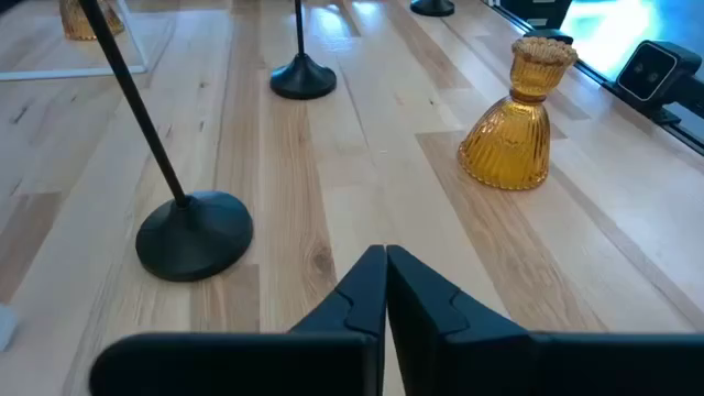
**Question:** What is the lateral distance, with direction, from the gripper tips to the thin black stem at (111, 47)?
**Answer:** Left 11.1 cm.

**Question:** How far would my fingertips travel in a straight line to get to the stand at (194, 235)?
**Answer:** Approx. 14.7 cm.

**Question:** What's the approach-axis offset to the thin black stem at (111, 47) from the fingertips?
**Answer:** Approx. 6.2 cm.

